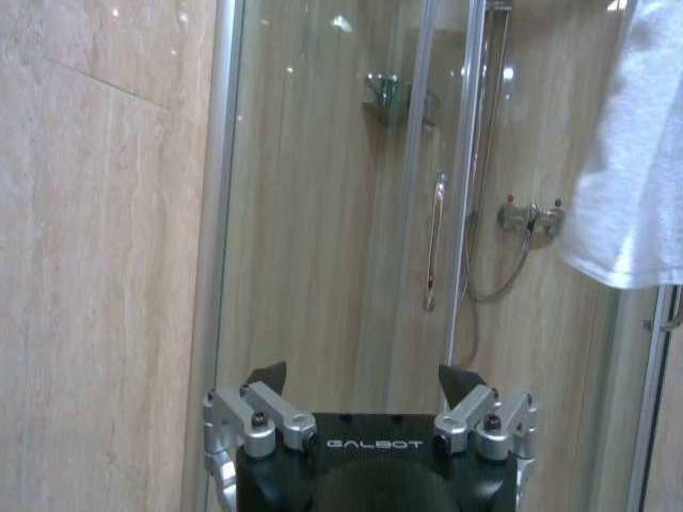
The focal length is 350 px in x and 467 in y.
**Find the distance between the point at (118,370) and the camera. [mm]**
535

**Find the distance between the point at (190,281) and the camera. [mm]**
630

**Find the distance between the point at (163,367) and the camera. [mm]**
605

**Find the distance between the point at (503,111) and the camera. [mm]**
1225

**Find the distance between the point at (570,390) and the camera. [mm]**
1138

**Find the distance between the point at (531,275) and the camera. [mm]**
1191

